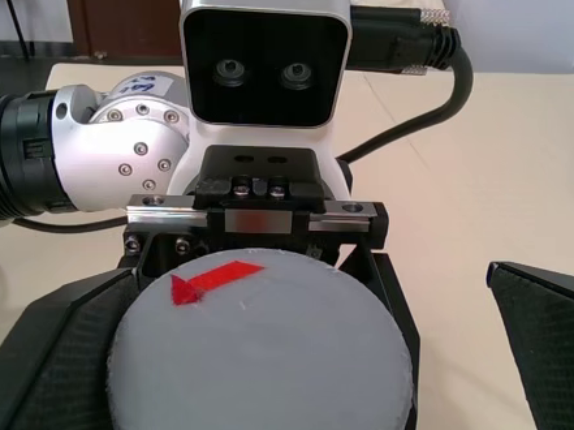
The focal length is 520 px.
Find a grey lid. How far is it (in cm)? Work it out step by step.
Position in the image: (260, 396)
Edges: (109, 390), (410, 390)
Apparent size = 410 - 109 = 301 px
Physical size ≈ 4.5 cm
Depth = focal length · physical size / apparent size = 520 · 4.5 / 301 = 7.8 cm
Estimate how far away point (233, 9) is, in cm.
11.7
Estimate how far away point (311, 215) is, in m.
0.141
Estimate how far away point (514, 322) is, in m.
0.093
